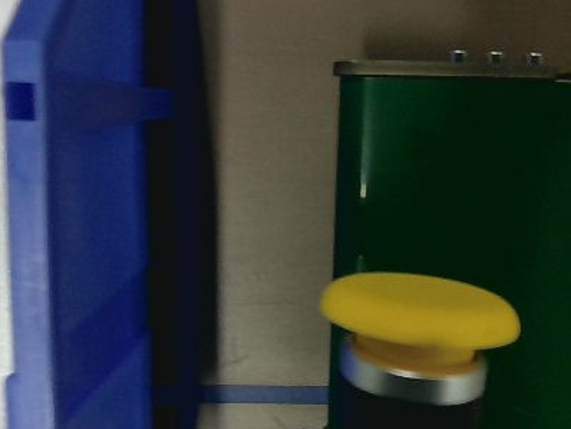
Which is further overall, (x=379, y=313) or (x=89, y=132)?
(x=89, y=132)

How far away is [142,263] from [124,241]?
3.2cm

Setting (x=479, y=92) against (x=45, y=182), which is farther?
(x=479, y=92)

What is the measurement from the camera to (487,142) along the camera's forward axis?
9.64 inches

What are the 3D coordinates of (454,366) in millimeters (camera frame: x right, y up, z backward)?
(36, -33, -139)

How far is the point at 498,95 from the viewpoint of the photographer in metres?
0.24

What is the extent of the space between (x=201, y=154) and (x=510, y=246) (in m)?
0.15

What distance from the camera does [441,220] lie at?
0.825ft

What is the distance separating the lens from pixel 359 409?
13.9cm

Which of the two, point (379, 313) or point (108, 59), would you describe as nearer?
point (379, 313)

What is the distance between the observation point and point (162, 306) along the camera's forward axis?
1.118ft

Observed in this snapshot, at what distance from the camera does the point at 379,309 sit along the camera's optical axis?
0.14 metres

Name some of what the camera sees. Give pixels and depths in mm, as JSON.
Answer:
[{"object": "yellow button", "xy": [418, 309], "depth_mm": 143}]

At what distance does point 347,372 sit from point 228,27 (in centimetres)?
21.5

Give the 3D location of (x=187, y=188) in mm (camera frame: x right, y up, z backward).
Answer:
(-47, 12, -330)

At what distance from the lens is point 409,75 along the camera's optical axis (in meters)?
0.24

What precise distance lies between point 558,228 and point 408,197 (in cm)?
6.0

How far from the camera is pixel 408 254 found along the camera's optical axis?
10.02 inches
